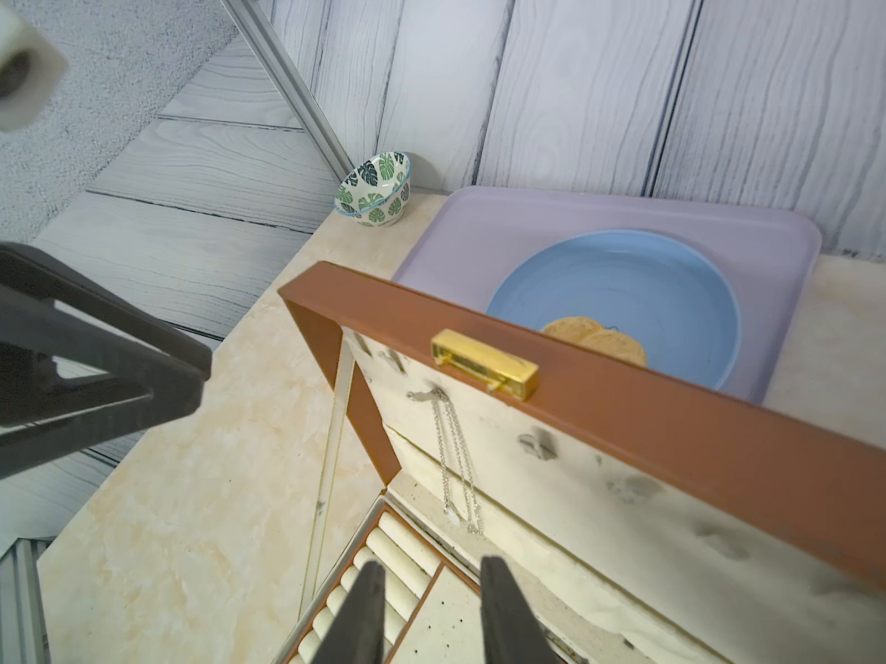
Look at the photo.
Tell me which is closer to the gripper's fingertips, the lid at (x=784, y=535) or the blue plate at (x=632, y=280).
The lid.
The gripper should back off from the lilac tray at (x=492, y=227); which way should it move sideways?
Left.
camera-relative depth of the lilac tray at (x=492, y=227) versus the lid at (x=784, y=535): closer or farther?
Farther.
